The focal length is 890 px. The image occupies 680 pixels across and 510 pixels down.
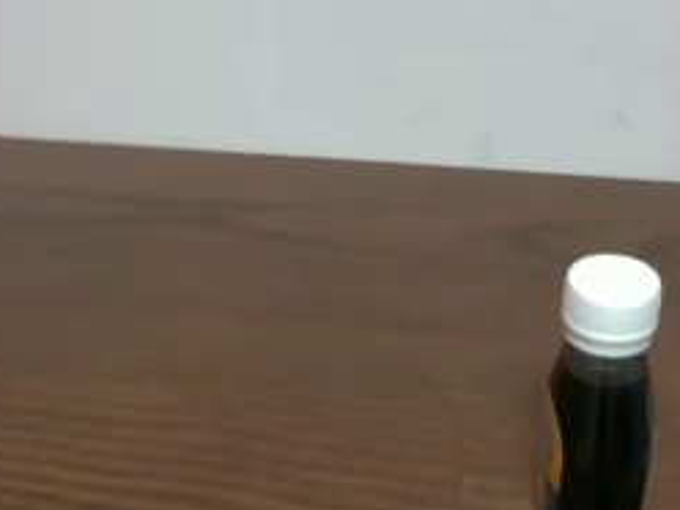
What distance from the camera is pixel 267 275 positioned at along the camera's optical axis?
504mm

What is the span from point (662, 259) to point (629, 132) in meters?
0.118

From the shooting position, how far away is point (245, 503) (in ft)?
1.138

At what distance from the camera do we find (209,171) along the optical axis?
0.633 m

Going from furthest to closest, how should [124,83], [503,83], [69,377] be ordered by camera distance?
[124,83] > [503,83] > [69,377]

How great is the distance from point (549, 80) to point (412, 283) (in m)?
0.185

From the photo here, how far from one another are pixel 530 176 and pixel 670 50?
0.122 metres

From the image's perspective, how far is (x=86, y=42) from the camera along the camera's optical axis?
649 millimetres

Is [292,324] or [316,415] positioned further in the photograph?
[292,324]

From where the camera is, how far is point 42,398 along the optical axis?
0.417m

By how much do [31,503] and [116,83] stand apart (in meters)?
0.370

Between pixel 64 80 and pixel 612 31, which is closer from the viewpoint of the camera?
pixel 612 31

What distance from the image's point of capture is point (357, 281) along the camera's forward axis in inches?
19.39

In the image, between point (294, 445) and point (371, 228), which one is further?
point (371, 228)

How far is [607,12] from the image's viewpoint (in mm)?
545

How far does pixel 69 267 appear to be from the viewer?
523mm

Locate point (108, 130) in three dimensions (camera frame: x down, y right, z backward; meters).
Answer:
(-0.087, -0.161, -0.678)

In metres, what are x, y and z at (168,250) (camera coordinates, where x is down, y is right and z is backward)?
(-0.001, -0.095, -0.534)

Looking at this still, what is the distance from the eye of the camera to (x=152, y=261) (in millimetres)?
524

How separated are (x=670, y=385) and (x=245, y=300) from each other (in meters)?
0.222

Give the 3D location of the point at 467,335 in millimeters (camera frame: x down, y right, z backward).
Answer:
(40, 64, -439)

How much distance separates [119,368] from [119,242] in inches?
5.17

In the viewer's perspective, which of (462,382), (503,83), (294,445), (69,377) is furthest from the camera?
(503,83)
